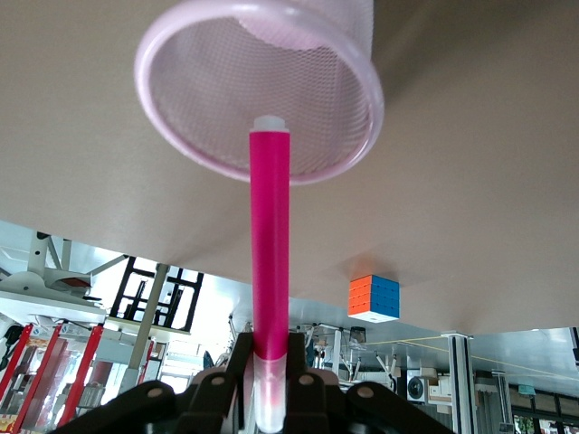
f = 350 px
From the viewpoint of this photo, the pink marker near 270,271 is 13.2 cm away.
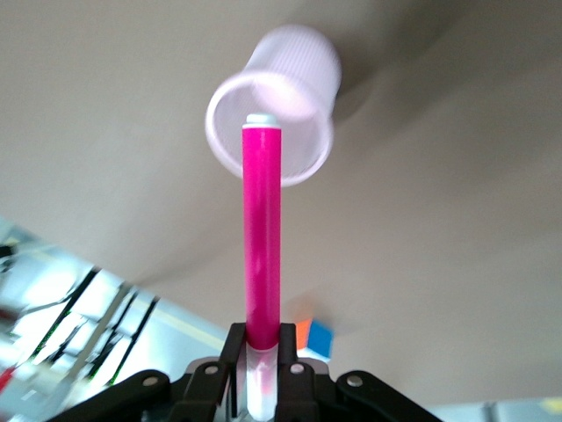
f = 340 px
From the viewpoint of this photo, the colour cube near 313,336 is 61.1 cm away.
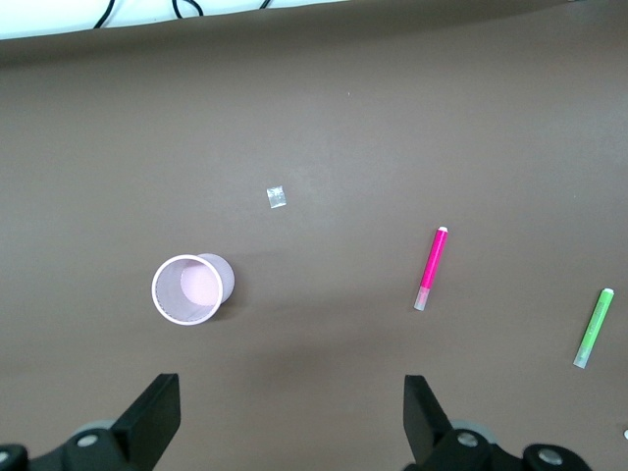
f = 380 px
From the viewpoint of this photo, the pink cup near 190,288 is 55.8 cm away.
